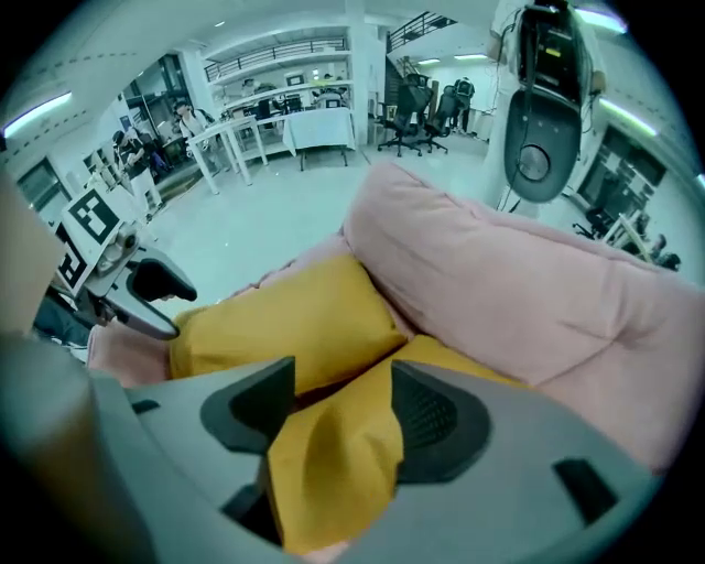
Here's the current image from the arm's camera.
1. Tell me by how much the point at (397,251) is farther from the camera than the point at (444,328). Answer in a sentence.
Depth difference is 1.3 inches.
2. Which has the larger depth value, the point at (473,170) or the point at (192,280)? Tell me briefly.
The point at (473,170), I'd say.
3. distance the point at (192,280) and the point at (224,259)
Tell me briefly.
About 11.1 inches, straight-line.
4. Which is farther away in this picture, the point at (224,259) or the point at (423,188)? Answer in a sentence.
The point at (224,259) is further.
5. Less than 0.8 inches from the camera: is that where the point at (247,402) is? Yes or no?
no
